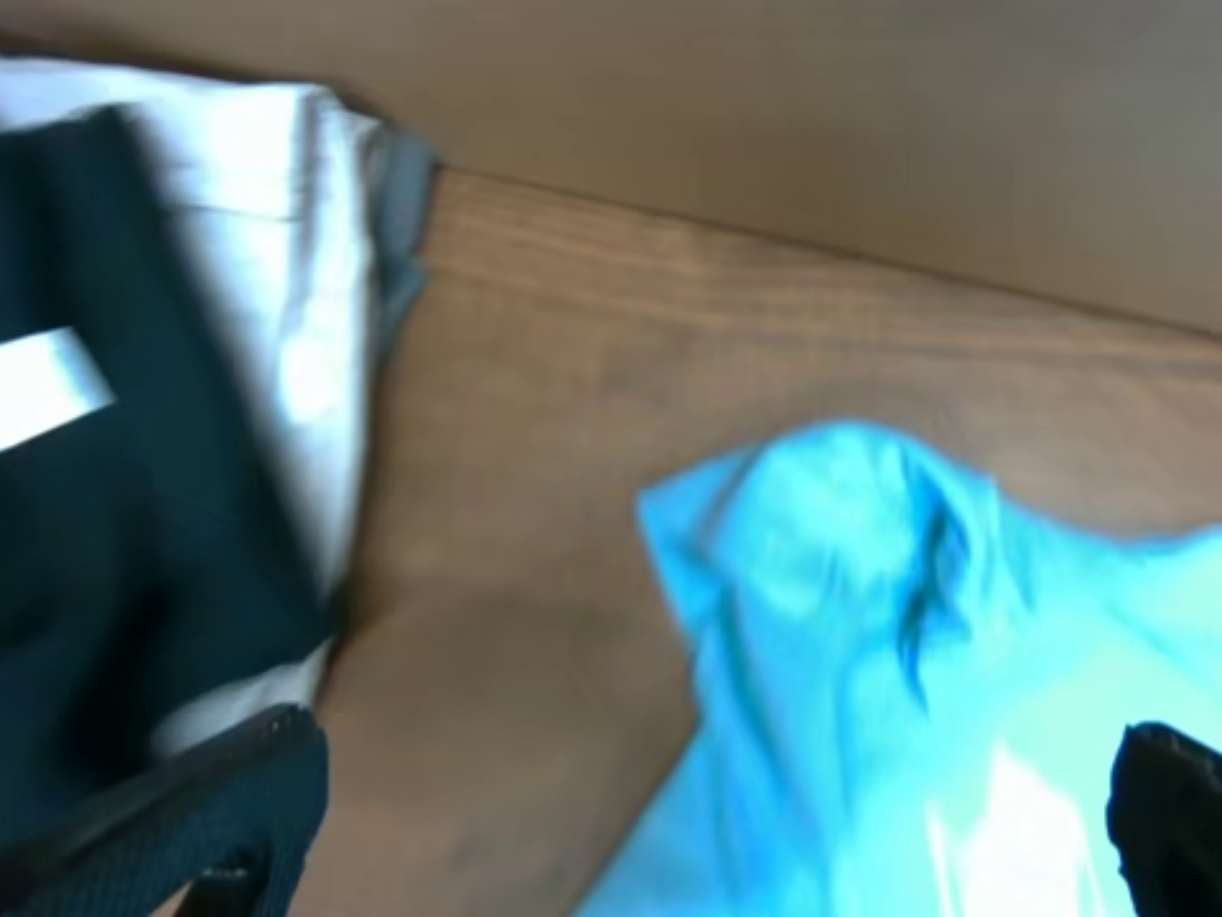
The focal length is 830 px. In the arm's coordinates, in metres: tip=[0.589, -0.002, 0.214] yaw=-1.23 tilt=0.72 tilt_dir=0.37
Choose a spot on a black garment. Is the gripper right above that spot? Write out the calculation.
Black garment: pixel (113, 589)
Going straight down, the gripper lands at: (731, 709)
Gap right in the picture ≈ -0.166 m
Gap up in the picture ≈ 0.030 m
Picture right, in the arm's axes = (cos(yaw), sin(yaw)) = (cos(-1.23), sin(-1.23)) = (0.334, -0.942)
Picture up, in the arm's axes = (-sin(yaw), cos(yaw)) = (0.942, 0.334)
Move = gap right * picture right + gap up * picture up = -0.166 * (0.334, -0.942) + 0.030 * (0.942, 0.334) = (-0.027, 0.166) m
Target = tip + move = (0.589, -0.002) + (-0.027, 0.166) = (0.562, 0.164) m
Length of the move = sqrt((-0.027)^2 + 0.166^2) = 0.168 m
Lined up (within 0.02 m)? 0.168 >= 0.02, so no
